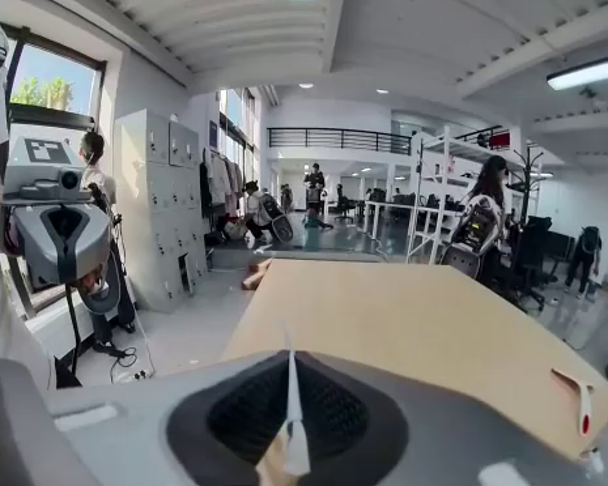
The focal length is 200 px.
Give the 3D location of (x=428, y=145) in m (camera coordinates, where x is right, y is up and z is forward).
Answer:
(1.604, 1.269, 2.207)

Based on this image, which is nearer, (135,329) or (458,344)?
(458,344)

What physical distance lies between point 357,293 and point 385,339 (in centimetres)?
24.3

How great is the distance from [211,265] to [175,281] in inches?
39.82

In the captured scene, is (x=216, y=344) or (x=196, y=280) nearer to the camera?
(x=216, y=344)

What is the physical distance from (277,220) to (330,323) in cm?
242.9

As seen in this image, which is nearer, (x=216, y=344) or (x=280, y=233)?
(x=216, y=344)

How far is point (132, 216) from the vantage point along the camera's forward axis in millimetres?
1324

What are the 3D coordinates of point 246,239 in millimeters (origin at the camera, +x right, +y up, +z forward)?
(-976, 60, 3270)

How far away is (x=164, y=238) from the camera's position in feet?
4.964

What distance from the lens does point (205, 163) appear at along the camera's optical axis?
98.21 inches

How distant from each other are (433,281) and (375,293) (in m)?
0.330

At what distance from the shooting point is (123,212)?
1.317m

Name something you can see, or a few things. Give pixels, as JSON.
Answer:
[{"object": "tissue", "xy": [293, 434]}]

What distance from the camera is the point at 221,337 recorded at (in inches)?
53.95

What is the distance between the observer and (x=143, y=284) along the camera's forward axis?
1462 millimetres

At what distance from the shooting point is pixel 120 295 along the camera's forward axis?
3.814 feet

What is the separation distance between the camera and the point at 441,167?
204.9cm
